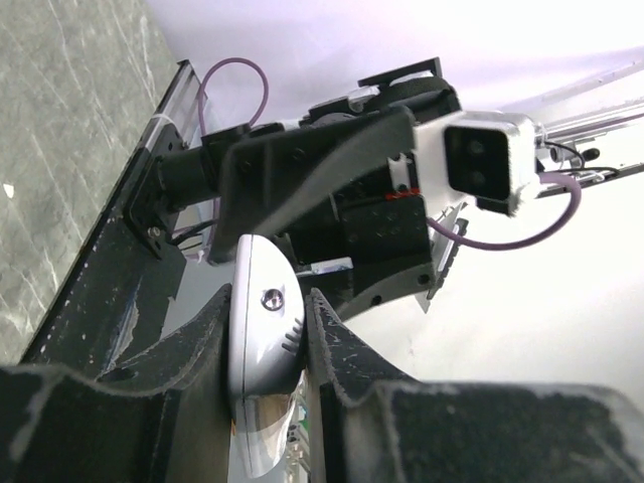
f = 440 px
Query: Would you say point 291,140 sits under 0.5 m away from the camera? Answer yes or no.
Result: Yes
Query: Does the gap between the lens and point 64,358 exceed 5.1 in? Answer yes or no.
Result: Yes
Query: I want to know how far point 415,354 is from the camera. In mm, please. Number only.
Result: 1466
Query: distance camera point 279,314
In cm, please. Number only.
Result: 10.7
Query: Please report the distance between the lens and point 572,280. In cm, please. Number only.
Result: 129.0
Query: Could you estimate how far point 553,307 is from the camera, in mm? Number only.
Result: 1365
